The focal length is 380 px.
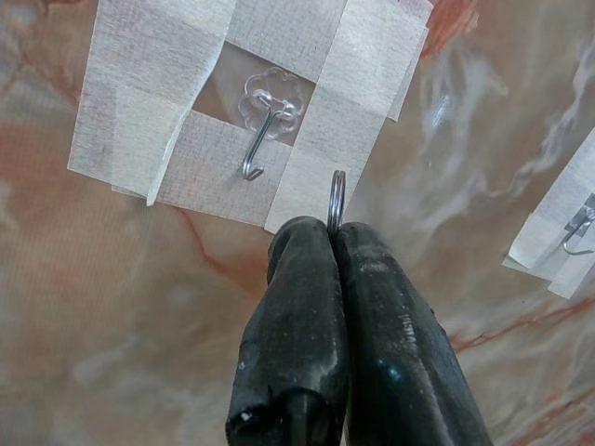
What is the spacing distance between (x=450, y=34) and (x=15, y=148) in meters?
0.152

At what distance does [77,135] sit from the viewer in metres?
0.112

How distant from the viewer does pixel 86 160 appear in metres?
0.116

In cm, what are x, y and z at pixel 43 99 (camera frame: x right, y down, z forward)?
(-7.3, -3.4, 10.5)

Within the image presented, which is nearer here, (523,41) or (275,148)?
(275,148)

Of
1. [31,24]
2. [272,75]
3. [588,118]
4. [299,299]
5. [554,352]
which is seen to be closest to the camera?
[299,299]

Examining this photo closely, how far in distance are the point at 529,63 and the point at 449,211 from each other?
73 millimetres

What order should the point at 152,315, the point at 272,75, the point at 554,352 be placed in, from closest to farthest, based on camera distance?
1. the point at 272,75
2. the point at 152,315
3. the point at 554,352

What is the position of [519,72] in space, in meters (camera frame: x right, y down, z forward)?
(0.097, -0.065, 0.162)

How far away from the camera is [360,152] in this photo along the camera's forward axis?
0.487 ft

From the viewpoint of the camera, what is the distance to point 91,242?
125 millimetres

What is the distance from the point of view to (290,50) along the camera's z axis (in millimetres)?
121

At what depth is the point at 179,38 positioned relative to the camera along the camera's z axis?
0.365 feet

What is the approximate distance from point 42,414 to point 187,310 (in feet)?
0.225

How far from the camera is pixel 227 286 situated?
15.7cm

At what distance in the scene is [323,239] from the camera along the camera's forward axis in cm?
8.4

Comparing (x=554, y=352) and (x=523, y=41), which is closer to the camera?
(x=523, y=41)

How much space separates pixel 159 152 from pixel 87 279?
0.052 metres

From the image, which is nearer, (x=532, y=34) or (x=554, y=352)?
(x=532, y=34)

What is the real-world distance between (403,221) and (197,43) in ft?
0.382

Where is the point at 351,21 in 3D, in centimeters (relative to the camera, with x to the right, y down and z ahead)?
(1.8, -6.6, 12.5)

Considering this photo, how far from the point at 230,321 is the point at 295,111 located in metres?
0.095

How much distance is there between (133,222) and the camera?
0.127 metres
